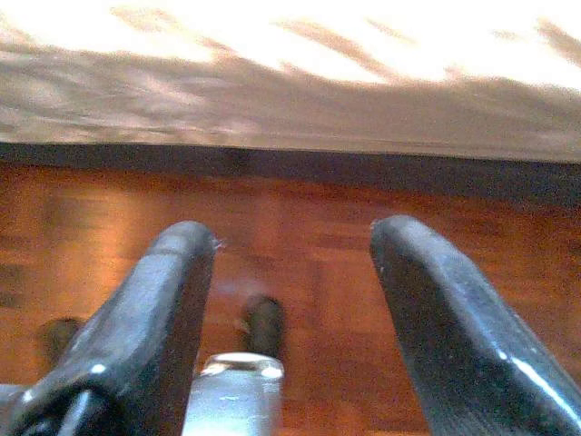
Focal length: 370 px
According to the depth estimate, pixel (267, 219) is 696 mm from the camera.
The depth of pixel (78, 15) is 300 mm.
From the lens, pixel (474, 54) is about 305 mm away.
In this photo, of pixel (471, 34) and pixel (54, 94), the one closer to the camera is pixel (471, 34).
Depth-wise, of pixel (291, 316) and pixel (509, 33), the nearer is pixel (509, 33).
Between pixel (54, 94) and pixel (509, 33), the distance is 436 mm.
